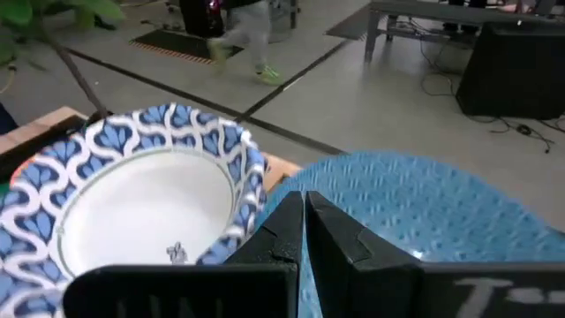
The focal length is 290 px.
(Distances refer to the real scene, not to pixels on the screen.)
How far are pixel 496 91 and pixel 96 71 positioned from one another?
11.950 feet

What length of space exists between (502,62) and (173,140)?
218.3 cm

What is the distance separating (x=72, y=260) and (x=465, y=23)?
8.529 feet

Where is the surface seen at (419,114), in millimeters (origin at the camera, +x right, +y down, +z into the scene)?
(1019, -329, 2108)

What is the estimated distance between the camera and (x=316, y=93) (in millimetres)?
2423

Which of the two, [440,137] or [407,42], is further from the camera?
[407,42]

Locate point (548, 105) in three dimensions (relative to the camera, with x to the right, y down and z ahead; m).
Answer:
(1.793, -0.359, 1.916)

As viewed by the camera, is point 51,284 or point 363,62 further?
point 363,62

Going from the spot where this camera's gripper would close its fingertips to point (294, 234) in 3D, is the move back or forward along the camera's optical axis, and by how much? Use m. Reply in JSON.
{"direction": "back", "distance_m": 0.037}

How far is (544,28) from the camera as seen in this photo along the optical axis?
1.676 m

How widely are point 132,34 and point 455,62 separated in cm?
385.8

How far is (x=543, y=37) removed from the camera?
5.358ft

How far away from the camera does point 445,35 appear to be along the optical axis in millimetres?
2424

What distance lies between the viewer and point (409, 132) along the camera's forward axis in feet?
6.425

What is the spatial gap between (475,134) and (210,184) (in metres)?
2.155

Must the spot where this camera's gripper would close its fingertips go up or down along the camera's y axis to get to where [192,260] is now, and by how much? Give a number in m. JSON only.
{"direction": "down", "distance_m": 0.052}

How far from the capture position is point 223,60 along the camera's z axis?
3040mm

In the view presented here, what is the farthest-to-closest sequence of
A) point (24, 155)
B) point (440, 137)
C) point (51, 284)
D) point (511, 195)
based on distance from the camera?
point (440, 137) > point (511, 195) > point (24, 155) > point (51, 284)

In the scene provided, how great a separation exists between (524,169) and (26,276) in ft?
7.115

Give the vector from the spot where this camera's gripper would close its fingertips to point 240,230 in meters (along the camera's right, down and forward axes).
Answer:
(-0.034, 0.024, 0.063)

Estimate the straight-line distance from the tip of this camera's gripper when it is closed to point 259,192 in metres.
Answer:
0.093

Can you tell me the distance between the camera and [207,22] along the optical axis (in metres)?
3.496

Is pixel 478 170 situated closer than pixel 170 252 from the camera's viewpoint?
No

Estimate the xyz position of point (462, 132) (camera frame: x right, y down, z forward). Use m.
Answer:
(1.220, -0.177, 1.929)

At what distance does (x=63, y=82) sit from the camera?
2919mm

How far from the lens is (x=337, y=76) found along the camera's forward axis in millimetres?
2615

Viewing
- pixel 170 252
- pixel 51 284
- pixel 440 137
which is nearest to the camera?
pixel 51 284
